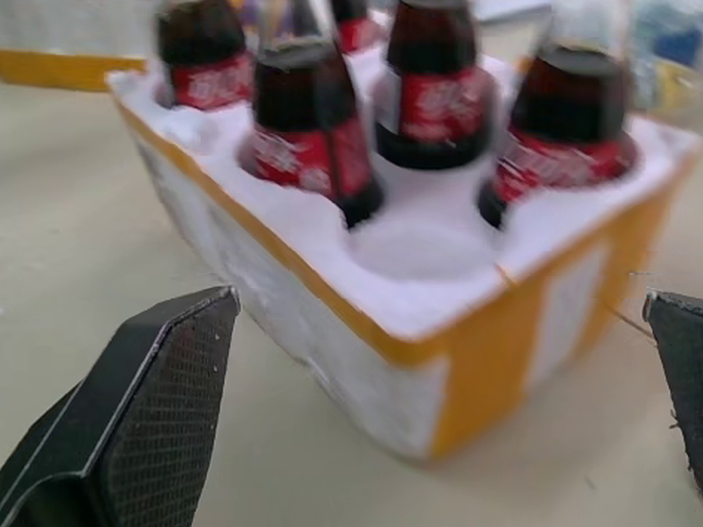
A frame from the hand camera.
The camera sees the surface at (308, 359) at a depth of 10.6 in.
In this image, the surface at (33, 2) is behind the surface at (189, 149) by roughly 9.4 in.
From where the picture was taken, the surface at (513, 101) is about 9.1 in away.
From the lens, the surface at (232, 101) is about 11.8 in away.
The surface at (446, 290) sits 7.5 in from the camera.
